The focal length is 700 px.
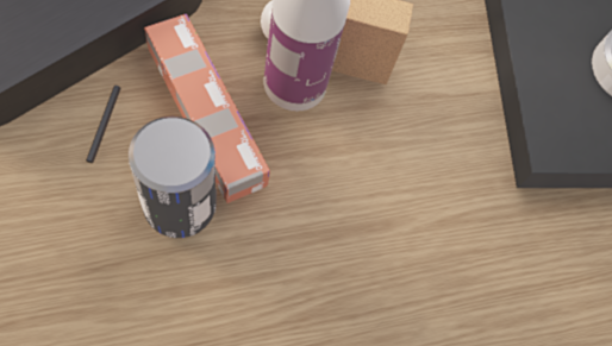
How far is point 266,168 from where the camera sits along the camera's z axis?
2.130ft

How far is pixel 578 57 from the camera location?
73.7cm

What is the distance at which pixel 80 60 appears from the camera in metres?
0.677

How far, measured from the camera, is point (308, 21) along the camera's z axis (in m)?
0.583

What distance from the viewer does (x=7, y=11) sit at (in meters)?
0.722

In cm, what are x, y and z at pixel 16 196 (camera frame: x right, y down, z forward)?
(-26.1, 2.2, 65.1)

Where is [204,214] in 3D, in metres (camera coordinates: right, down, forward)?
(-0.089, 0.037, 0.621)

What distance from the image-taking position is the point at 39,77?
656 millimetres

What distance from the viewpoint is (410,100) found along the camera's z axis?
2.427 ft

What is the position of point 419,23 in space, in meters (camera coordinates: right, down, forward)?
(0.128, -0.168, 0.781)

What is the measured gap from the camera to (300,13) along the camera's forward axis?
0.580 meters

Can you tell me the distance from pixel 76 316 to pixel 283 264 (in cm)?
18.5

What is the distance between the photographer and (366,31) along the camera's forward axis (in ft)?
2.190
